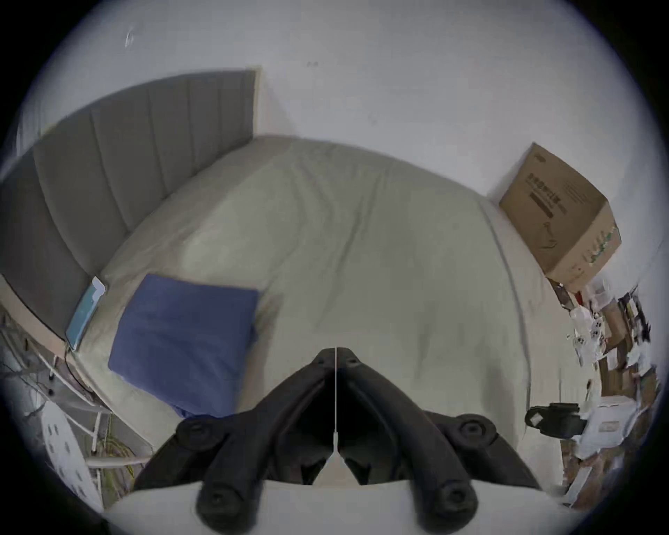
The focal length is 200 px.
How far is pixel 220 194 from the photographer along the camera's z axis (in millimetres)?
432

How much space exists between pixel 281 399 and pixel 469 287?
45.8 cm

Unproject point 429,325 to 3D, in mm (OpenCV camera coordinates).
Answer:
(161, 97, 305)

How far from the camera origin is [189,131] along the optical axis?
0.400m

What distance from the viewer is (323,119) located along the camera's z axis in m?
0.792

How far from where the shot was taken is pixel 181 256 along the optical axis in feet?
0.977

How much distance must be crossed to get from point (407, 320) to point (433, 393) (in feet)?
0.414

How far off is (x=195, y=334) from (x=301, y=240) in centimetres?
24.8

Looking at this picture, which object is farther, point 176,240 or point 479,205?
point 479,205

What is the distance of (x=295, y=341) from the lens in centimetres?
25.2

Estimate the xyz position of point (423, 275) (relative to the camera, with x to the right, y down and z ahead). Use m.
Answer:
(0.179, 0.014, 0.376)

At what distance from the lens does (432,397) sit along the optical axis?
0.226 m

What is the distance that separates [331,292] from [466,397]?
286 millimetres

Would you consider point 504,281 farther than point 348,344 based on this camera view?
Yes

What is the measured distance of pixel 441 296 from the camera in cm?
35.1

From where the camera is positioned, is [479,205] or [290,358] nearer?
[290,358]

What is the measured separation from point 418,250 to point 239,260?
1.215 ft

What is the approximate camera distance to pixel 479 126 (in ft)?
2.135

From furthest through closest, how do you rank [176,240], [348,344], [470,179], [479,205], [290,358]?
[470,179], [479,205], [176,240], [348,344], [290,358]

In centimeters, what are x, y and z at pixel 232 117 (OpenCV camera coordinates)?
(-41.1, -61.0, 57.5)

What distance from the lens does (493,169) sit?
79.9 cm

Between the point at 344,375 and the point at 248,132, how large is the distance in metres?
1.046

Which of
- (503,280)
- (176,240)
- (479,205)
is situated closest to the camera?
(176,240)
